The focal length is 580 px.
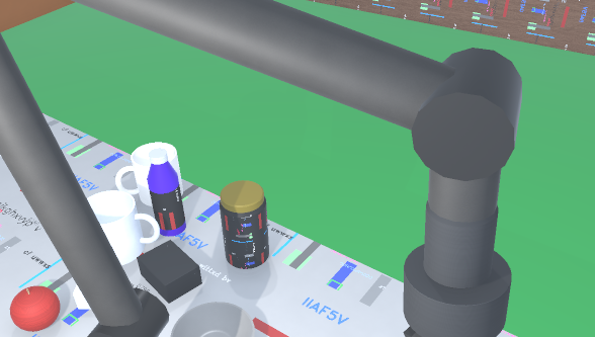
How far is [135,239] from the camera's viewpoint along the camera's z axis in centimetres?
98.0

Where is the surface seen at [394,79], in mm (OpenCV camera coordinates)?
(60, -55, 359)

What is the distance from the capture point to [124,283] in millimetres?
609

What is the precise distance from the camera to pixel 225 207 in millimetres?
906

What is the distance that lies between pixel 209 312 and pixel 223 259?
5.34 inches

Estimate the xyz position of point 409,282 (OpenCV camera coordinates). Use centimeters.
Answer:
(8.4, 8.6, 43.0)

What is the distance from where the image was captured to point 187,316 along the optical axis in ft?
2.81

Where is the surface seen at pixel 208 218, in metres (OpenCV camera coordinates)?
(-0.165, 0.092, 1.082)

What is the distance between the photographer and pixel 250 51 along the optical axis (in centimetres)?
37.6

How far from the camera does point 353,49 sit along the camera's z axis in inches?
14.33

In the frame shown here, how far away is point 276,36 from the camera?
369mm

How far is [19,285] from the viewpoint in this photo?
37.38 inches

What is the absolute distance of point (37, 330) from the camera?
85.5 cm

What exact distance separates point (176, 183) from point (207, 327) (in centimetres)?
25.9
